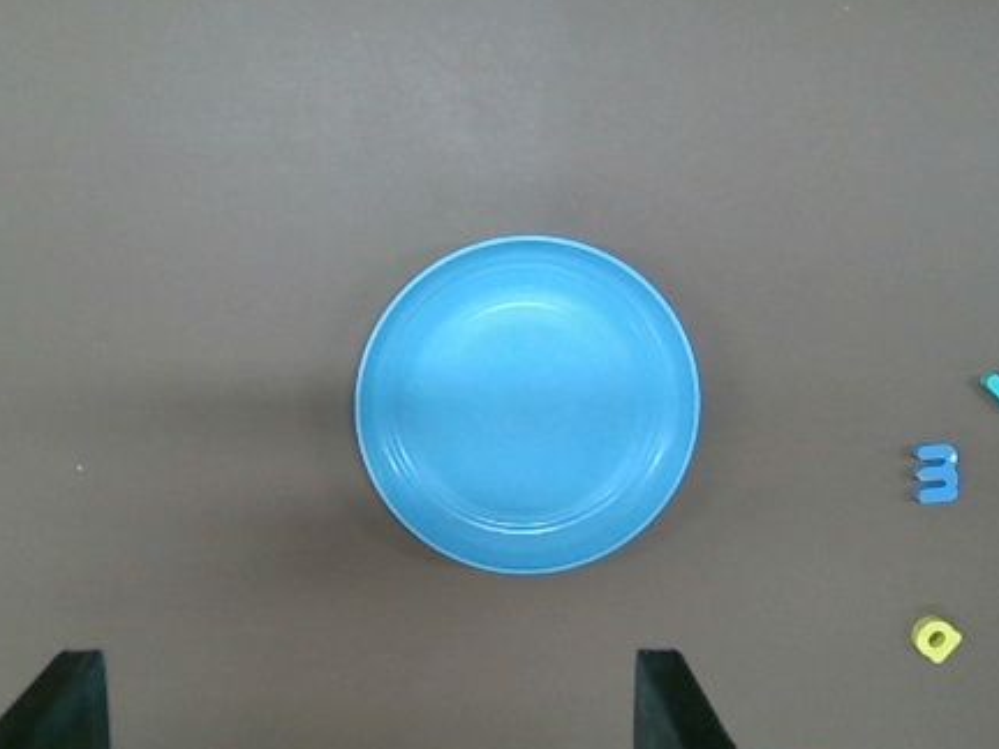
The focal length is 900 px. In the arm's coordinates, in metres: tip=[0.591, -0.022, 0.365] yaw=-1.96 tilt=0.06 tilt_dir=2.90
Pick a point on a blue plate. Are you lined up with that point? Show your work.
Blue plate: at (528, 384)
Where the gripper would land: (407, 349)
Offset right in the image ≈ 0.070 m
Offset up in the image ≈ -0.024 m
Image right, in the arm's axes = (cos(yaw), sin(yaw)) = (cos(-1.96), sin(-1.96)) = (-0.379, -0.925)
Image up, in the arm's axes = (-sin(yaw), cos(yaw)) = (0.925, -0.379)
Move = offset right × image right + offset up × image up = 0.070 × (-0.379, -0.925) + (-0.024) × (0.925, -0.379) = (-0.049, -0.056) m
New position = tip + move = (0.591, -0.022) + (-0.049, -0.056) = (0.542, -0.078) m
Length of the move = √((-0.049)² + (-0.056)²) = 0.074 m
Lined up (within 0.02 m)? 0.074 ≥ 0.02, so no
